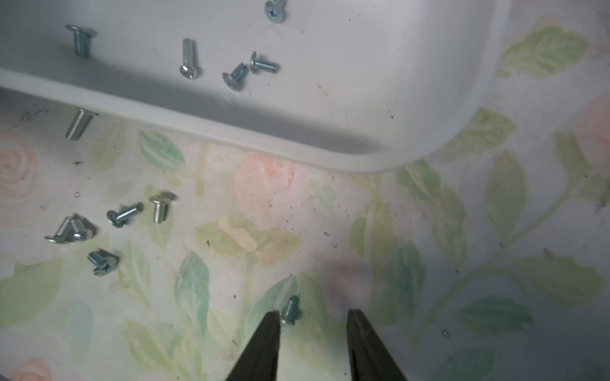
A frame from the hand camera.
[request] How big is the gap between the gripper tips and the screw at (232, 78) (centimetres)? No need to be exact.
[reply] 14 cm
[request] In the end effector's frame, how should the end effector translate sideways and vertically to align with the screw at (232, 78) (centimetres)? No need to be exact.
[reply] left by 5 cm and up by 9 cm
